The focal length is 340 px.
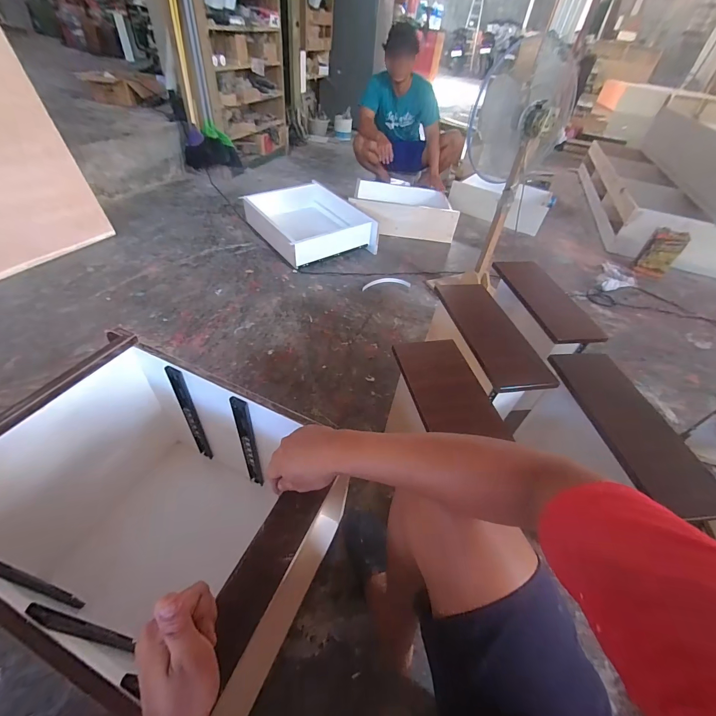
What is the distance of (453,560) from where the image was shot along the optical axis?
1.377 ft

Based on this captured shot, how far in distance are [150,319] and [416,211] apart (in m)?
1.664

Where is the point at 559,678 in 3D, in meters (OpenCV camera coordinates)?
(0.228, 0.363, 0.386)

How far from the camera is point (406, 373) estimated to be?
79.0cm

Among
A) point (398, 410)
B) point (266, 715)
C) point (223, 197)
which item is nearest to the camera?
point (266, 715)

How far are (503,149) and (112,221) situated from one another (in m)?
2.108

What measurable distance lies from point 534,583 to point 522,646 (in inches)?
2.87

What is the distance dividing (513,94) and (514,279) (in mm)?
682

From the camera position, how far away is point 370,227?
1.960 metres

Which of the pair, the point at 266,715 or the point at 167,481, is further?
the point at 167,481

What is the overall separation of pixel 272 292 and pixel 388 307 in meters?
0.585

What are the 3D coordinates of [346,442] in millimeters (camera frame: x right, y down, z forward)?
(-15, 107, 435)

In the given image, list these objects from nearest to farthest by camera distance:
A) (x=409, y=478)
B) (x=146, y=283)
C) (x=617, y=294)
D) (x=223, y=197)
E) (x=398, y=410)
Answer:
1. (x=409, y=478)
2. (x=398, y=410)
3. (x=146, y=283)
4. (x=617, y=294)
5. (x=223, y=197)

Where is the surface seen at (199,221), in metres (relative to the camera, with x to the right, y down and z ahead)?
(-1.009, -0.864, 2.157)

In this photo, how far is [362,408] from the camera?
1197 mm

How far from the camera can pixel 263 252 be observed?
190.2cm

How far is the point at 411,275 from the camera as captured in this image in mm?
1870

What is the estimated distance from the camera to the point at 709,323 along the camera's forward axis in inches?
75.14

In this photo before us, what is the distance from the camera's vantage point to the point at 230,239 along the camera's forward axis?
6.687 ft

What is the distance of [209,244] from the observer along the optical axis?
1975mm

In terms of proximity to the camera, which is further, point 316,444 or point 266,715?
point 266,715

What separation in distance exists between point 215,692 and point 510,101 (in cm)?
171.2
